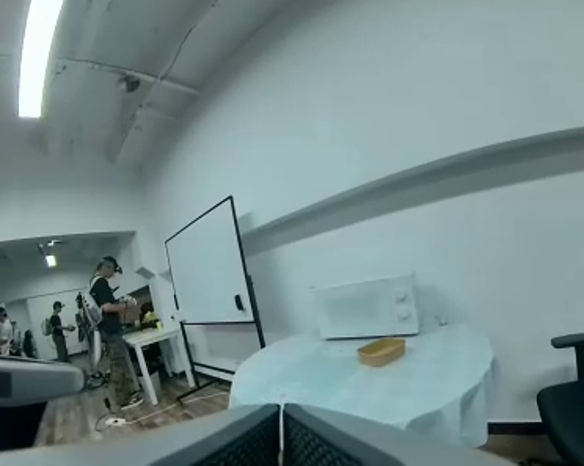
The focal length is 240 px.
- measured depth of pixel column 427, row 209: 1.14m
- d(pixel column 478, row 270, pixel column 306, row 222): 1.04m
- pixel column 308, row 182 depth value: 1.42m
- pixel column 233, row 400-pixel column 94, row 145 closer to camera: pixel column 233, row 400
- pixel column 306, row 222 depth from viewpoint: 1.60m
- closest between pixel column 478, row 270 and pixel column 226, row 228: pixel column 478, row 270
